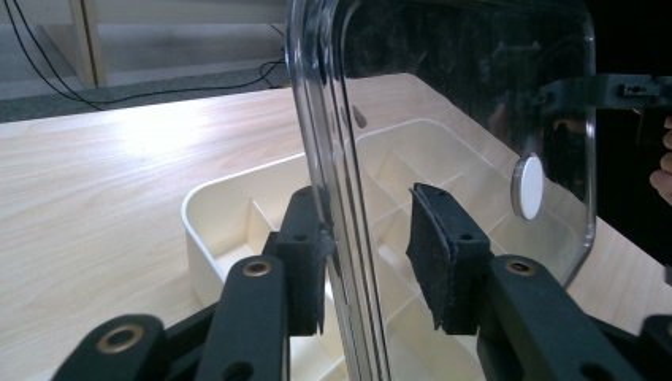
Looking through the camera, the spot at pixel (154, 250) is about 26 centimetres away.
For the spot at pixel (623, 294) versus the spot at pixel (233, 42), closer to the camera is the spot at pixel (623, 294).
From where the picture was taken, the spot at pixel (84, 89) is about 125 centimetres away.
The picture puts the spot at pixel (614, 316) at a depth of 37 centimetres.
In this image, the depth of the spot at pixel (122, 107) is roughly 126 centimetres.
